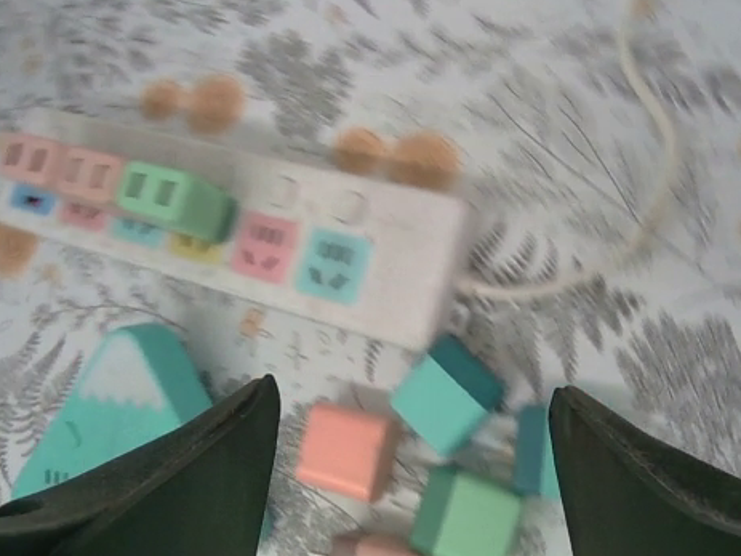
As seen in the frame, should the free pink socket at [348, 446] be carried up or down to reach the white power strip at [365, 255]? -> up
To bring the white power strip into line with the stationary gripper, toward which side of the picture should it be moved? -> right
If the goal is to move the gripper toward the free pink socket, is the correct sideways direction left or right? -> left
